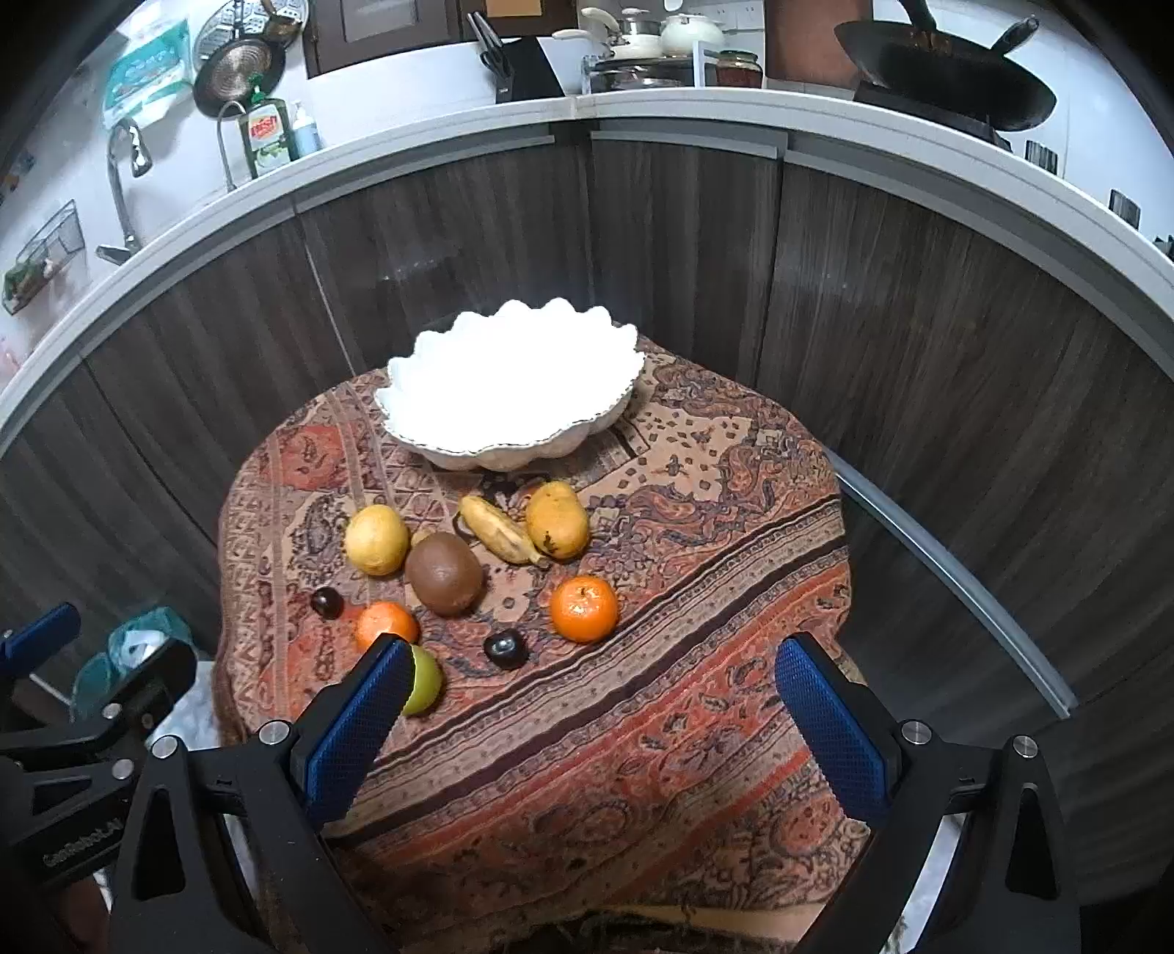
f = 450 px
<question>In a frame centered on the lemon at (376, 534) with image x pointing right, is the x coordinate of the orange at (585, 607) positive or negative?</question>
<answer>positive</answer>
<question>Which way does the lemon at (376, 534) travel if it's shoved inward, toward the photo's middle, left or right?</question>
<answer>right</answer>
